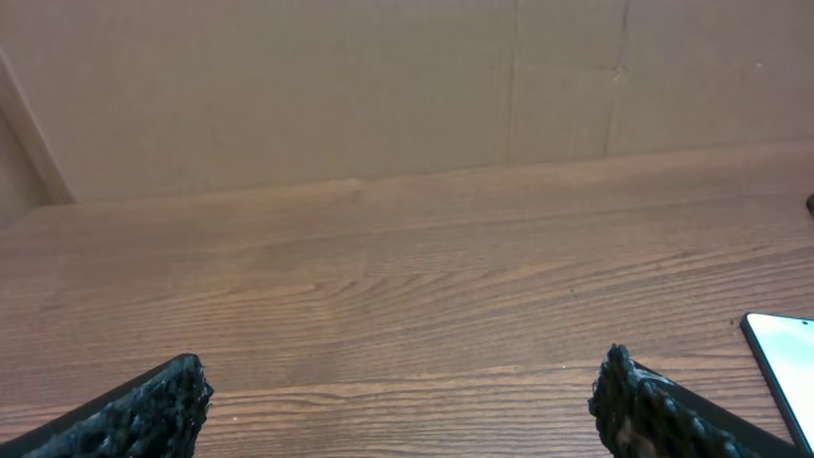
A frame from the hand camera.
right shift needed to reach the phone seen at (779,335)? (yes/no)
yes
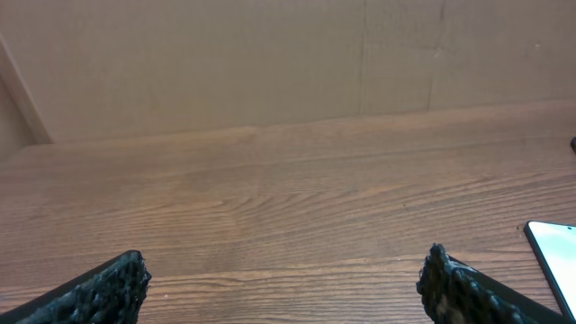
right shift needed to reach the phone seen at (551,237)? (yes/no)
yes
